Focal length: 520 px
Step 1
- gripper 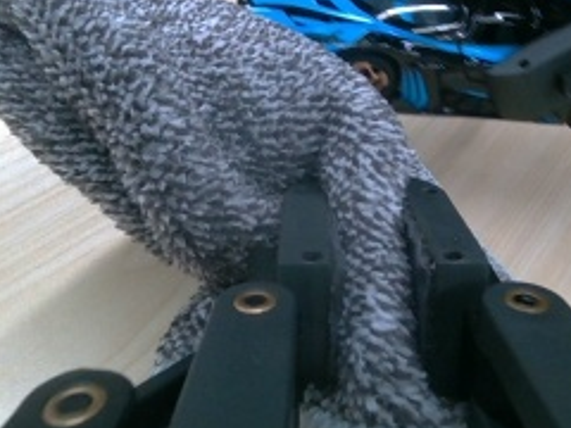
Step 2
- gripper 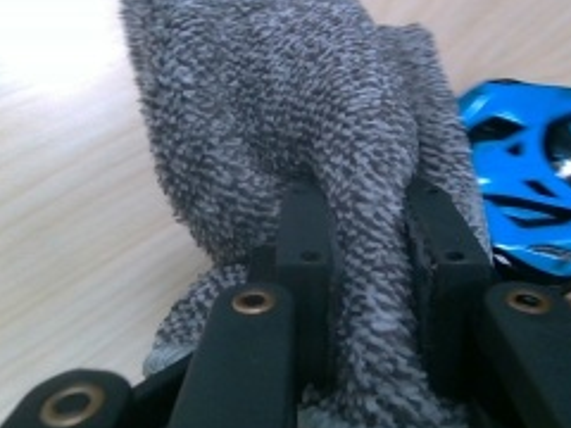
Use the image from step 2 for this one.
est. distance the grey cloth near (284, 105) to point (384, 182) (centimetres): 2.8
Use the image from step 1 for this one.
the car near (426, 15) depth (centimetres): 15.0
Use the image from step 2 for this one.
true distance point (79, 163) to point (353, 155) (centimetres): 17.1
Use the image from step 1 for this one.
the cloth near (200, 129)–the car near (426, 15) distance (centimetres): 8.9
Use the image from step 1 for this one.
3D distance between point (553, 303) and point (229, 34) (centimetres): 8.3
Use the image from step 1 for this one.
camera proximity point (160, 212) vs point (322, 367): point (322, 367)
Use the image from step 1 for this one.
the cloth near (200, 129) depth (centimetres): 10.0
